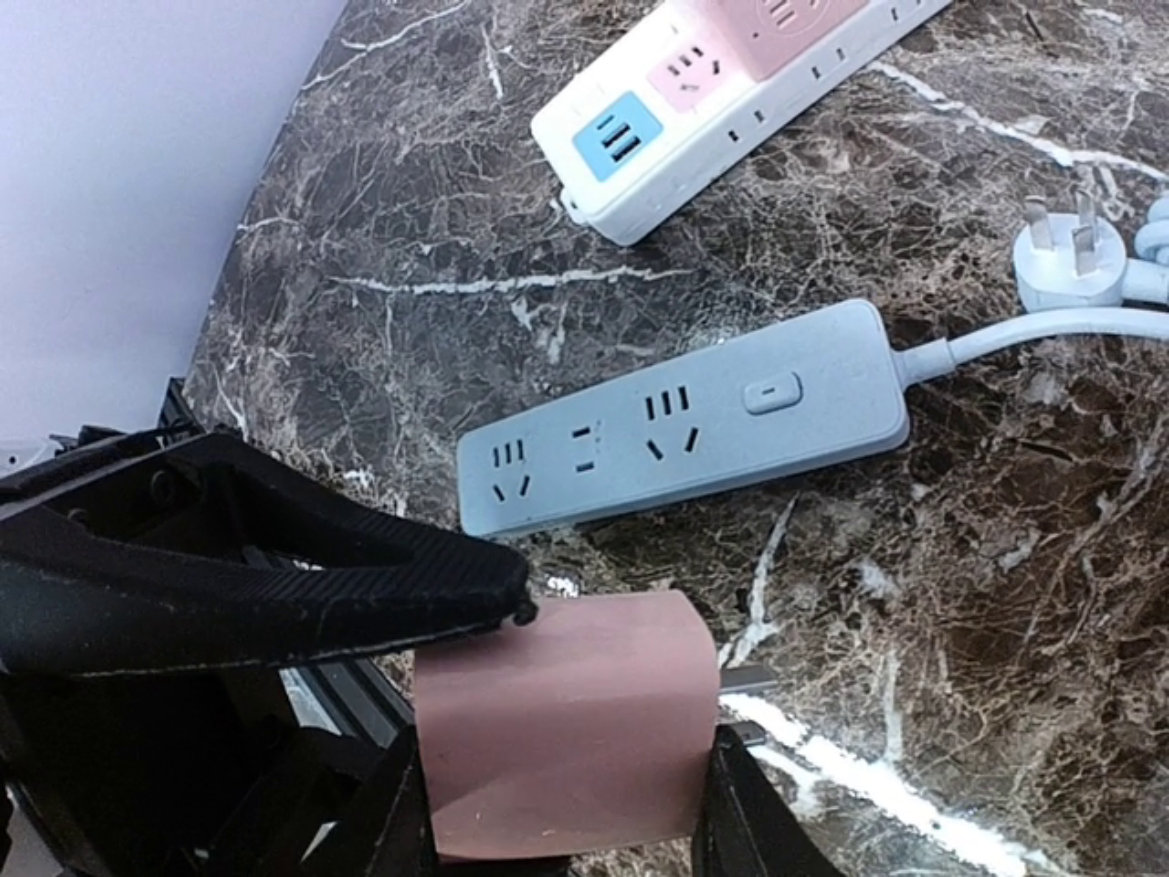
Should the grey power strip at (800, 393) be moved right or left so that it lands in the horizontal middle of the photo?
left
The grey power strip at (800, 393) narrower than 3 cm? Reply YES or NO.
NO.
With the grey power strip at (800, 393) as the fixed target, is the white power strip at (667, 110) moved down or up in the image?
down
